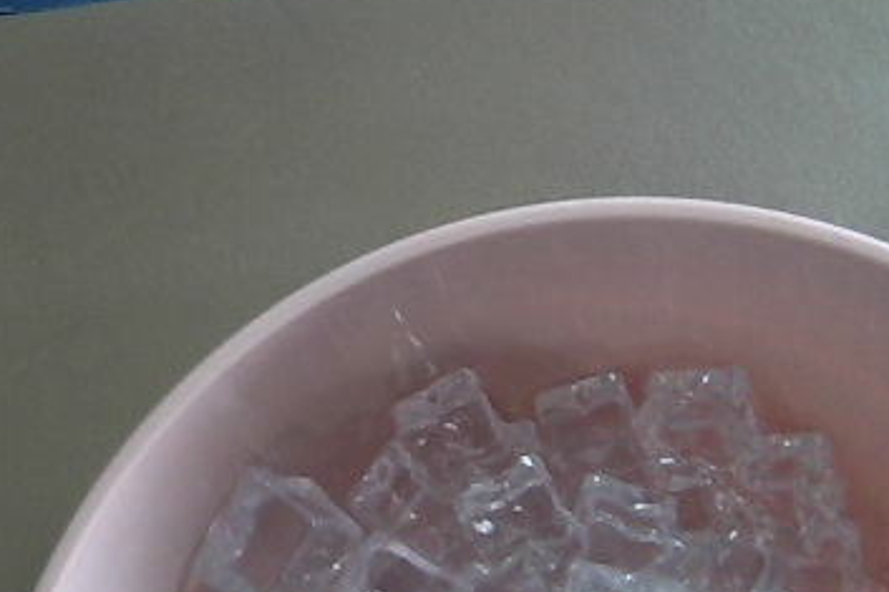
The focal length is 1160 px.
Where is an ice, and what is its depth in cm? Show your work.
Pixel: (278, 542)
Opposite edges: (224, 510), (332, 580)
Span in pixels = √((332 − 224)² + (580 − 510)²) = 129 px
True span ≈ 2.6 cm
Depth = focal length × true span ÷ span in pixels = 1160 × 2.6 ÷ 129 = 23.4 cm
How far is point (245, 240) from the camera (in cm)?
28.9
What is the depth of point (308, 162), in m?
0.291
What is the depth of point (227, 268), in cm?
28.8
